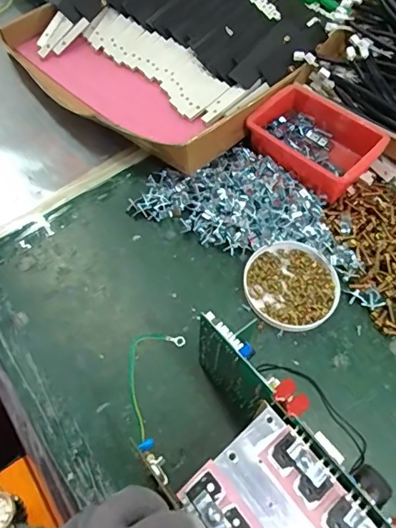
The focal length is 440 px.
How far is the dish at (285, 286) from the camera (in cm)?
48.1
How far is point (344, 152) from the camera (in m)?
0.53
